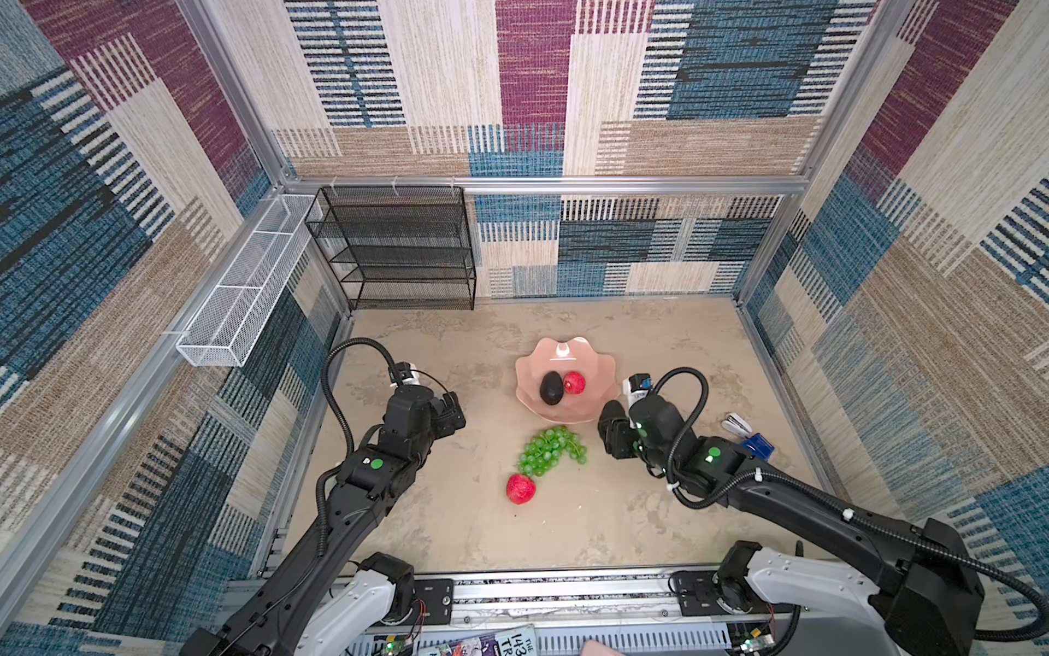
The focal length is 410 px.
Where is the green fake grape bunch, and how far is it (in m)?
(544, 450), 0.888 m
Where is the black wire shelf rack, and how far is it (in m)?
(387, 252), 1.141 m
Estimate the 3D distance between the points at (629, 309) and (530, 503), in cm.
62.9
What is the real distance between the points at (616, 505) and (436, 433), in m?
0.414
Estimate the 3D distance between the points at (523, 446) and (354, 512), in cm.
47.5
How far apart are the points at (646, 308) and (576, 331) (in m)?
0.229
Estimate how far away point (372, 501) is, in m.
0.512
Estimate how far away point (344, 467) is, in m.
0.542
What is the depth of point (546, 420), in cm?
90.5
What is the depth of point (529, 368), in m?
1.033
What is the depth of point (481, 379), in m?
1.061
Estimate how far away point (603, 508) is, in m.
0.854
